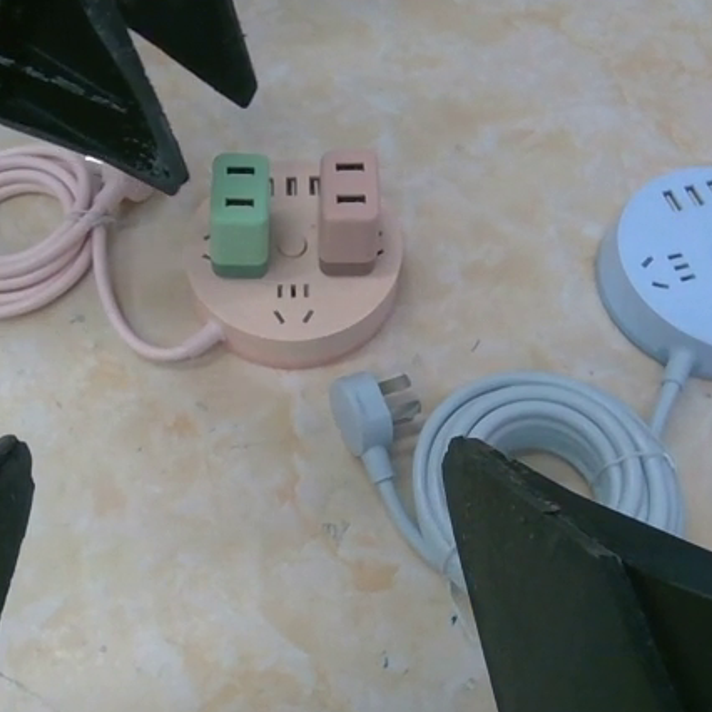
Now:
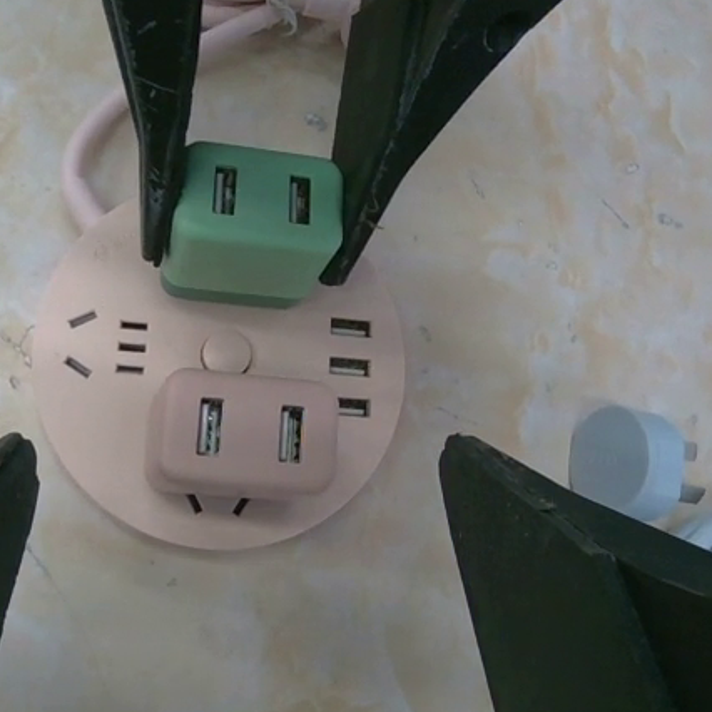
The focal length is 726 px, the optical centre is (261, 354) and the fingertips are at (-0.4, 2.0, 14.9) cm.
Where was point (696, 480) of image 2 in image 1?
[434, 393]
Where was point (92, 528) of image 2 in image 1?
[38, 641]
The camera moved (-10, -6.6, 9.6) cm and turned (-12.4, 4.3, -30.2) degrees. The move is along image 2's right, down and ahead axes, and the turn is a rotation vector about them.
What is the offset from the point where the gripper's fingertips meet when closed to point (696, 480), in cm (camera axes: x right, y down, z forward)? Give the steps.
Match in image 1: (434, 393)
Lens distortion: small
Without the rotation = (434, 393) rotated by (12.4, -4.3, 30.2) degrees = (377, 310)
Shift in x = 377 − 696 = -319 px
Pixels from centre = 377 − 261 = 116 px
Depth = (focal length × move right − pixels from centre × move ahead) ÷ shift = (726 × (-10) − 116 × 9.6) ÷ (-319) = (-7260 − 1113.6) ÷ (-319) = -8373.6 ÷ (-319) = 26.2 cm
Right of the camera ≈ 15.9 cm
Down from the camera ≈ 4.6 cm
From the fingertips = (right, down, depth) − fingertips = (15.9, 4.6, 26.2) − (-0.4, 2.0, 14.9) = (16.3, 2.6, 11.3) cm
Is that point where the fingertips would close? no
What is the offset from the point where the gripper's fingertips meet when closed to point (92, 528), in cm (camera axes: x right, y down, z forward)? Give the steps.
Match in image 1: (38, 641)
Lens distortion: small
Without the rotation = (38, 641) rotated by (12.4, -4.3, 30.2) degrees = (-85, 324)
Shift in y = 324 − 528 = -204 px
Pixels from centre = 324 − 354 = -30 px
Depth = (focal length × move down − pixels from centre × move ahead) ÷ shift = (726 × (-6.6) − (-30) × 9.6) ÷ (-204) = (-4791.6 − (-288)) ÷ (-204) = -4503.6 ÷ (-204) = 22.1 cm
Right of the camera = (x − centre x) × depth ÷ focal length = (92 − 261) × 22.1 ÷ 726 = -5.1 cm
Down from the camera = (y − centre y) × depth ÷ focal length = (528 − 354) × 22.1 ÷ 726 = 5.3 cm
From the fingertips = (right, down, depth) − fingertips = (-5.1, 5.3, 22.1) − (-0.4, 2.0, 14.9) = (-4.7, 3.3, 7.2) cm
Is that point where the fingertips would close? no
